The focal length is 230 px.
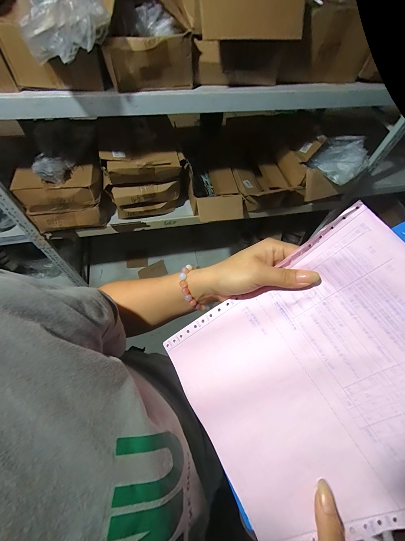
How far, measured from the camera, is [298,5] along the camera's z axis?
1.642ft

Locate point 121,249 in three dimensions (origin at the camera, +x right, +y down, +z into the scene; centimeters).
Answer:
(-55.3, -14.0, 154.6)

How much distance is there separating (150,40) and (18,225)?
0.797 meters

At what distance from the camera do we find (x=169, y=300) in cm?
31.7

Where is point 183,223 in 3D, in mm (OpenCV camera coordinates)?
(-90, -218, 1052)

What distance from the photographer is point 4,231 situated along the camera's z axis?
91.7cm

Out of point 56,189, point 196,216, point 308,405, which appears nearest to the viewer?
point 308,405

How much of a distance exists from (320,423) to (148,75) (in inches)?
30.34

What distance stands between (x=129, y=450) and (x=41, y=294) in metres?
0.138

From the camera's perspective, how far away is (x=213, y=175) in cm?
102.3

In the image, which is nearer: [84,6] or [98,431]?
[98,431]

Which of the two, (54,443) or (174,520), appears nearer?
(54,443)

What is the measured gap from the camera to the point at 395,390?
0.199 meters

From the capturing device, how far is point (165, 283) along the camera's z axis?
31.3 cm

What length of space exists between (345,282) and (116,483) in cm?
25.0

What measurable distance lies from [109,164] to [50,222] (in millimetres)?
346

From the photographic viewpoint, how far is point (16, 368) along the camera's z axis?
14.7cm

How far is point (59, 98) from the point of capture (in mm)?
578

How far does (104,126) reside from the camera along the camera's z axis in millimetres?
840

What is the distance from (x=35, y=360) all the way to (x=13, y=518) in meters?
0.081

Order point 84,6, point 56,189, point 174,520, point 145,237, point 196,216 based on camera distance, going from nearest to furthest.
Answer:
point 174,520
point 84,6
point 56,189
point 196,216
point 145,237

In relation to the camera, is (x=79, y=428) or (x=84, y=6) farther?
(x=84, y=6)

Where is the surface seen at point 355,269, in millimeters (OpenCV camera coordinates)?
(142, -1, 212)
